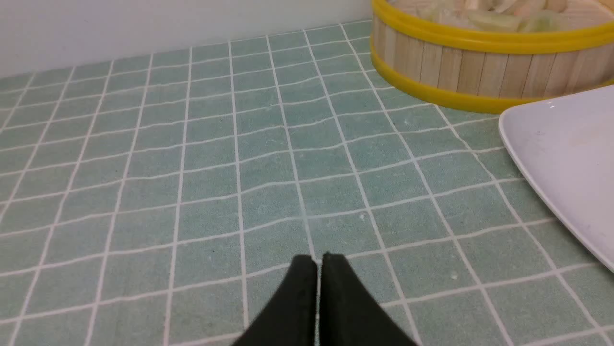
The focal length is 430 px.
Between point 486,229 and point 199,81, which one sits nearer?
point 486,229

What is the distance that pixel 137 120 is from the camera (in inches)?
17.09

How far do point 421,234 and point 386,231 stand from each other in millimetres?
23

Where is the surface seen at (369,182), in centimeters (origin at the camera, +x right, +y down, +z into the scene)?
(4.7, 0.3, 33.7)

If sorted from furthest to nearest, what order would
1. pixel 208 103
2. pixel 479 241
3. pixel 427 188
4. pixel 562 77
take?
pixel 208 103 → pixel 562 77 → pixel 427 188 → pixel 479 241

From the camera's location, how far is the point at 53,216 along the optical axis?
34.1 cm

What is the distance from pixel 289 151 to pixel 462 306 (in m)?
0.189

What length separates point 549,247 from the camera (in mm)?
279

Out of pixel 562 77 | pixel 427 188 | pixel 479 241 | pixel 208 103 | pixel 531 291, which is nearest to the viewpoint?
pixel 531 291

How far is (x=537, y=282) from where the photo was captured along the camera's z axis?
10.29 inches

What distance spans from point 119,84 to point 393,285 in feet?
1.273

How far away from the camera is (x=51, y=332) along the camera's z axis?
26.5 cm

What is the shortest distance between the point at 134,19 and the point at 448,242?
444 mm

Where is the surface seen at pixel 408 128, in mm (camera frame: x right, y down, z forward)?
(89, -44, 385)

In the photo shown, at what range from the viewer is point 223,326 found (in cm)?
25.8

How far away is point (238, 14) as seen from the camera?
1.759 feet

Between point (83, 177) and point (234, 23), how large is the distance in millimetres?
274

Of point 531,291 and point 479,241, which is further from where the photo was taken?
point 479,241

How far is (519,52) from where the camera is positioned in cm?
34.9

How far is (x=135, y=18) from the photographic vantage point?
518mm

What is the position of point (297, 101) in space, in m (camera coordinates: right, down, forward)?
(-0.012, -0.077, 0.434)

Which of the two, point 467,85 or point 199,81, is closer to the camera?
point 467,85

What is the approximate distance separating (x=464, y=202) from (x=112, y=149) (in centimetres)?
31.0
